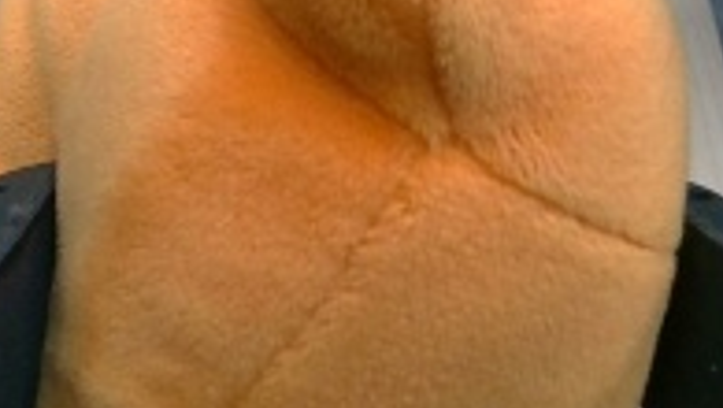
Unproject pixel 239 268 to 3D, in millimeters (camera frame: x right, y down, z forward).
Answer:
(-10, 5, 67)

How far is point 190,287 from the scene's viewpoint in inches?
2.69

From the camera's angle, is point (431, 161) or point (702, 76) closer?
point (431, 161)

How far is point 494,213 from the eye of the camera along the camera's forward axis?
6.7 cm

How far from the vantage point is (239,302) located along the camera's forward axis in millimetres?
68

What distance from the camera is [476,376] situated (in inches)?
2.71

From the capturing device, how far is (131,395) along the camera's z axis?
0.07 metres

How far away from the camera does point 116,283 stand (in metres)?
0.07

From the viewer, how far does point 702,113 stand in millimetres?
247

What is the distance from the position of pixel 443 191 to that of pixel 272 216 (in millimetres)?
14

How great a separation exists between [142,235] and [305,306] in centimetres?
1.6

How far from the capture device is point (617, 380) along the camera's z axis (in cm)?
7.4

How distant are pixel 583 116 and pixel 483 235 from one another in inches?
0.51

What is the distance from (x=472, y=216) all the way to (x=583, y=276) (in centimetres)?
1.1

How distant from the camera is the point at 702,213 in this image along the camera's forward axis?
0.09 meters

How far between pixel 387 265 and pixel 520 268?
11mm

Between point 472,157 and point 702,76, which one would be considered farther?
point 702,76

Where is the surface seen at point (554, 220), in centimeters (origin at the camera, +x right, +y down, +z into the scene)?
(1.5, 0.1, 6.8)

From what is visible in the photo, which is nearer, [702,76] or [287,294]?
[287,294]

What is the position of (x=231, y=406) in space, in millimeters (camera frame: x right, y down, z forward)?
(-11, 17, 68)
